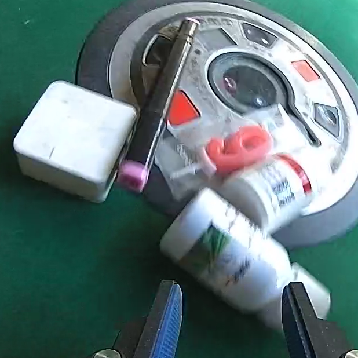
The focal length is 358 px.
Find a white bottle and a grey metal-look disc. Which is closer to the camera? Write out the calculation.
White bottle: pixel (235, 259), depth ~ 14.8 cm
Grey metal-look disc: pixel (351, 131), depth ~ 26.3 cm
Compare the depths: 14.8 < 26.3
Answer: white bottle
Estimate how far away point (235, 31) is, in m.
0.26
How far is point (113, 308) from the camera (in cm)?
15.0
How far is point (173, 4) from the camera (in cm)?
25.0
